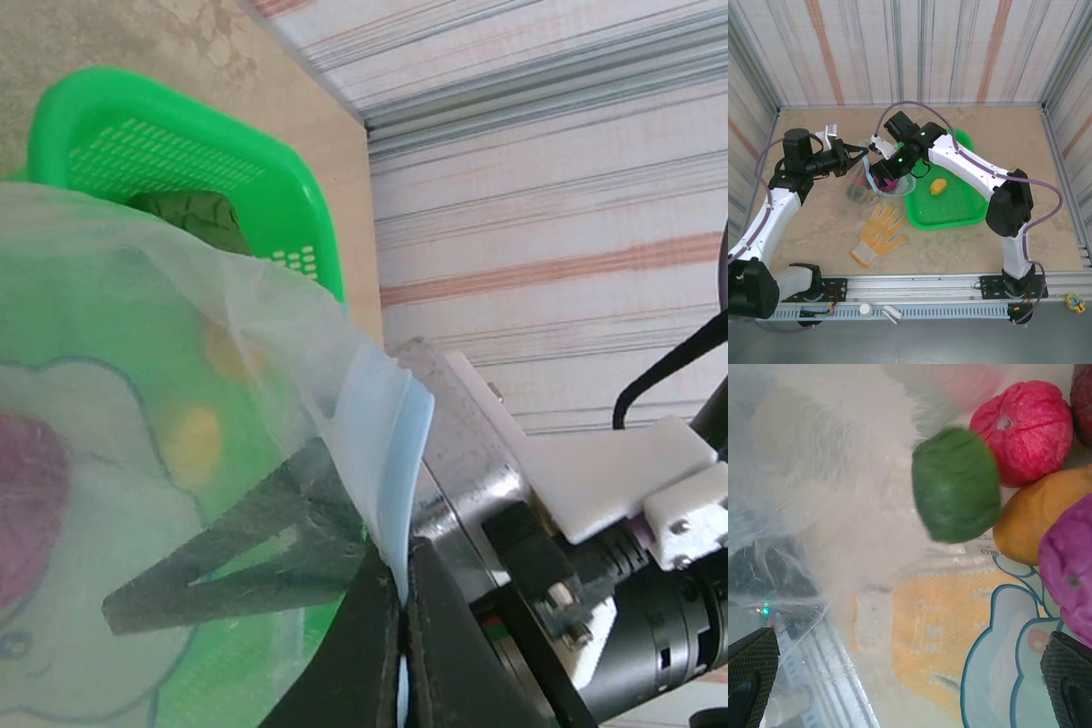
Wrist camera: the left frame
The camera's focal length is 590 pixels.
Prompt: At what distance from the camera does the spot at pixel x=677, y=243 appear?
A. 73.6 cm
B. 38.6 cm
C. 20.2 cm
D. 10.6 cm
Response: A

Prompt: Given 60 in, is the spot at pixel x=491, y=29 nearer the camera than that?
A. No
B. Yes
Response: B

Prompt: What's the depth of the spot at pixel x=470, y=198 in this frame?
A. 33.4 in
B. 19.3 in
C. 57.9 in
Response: A

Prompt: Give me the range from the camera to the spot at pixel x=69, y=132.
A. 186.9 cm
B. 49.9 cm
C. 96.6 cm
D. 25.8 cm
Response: D

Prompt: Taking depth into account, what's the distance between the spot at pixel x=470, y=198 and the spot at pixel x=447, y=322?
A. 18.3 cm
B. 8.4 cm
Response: A

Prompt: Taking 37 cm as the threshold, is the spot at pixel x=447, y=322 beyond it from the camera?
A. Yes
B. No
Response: A

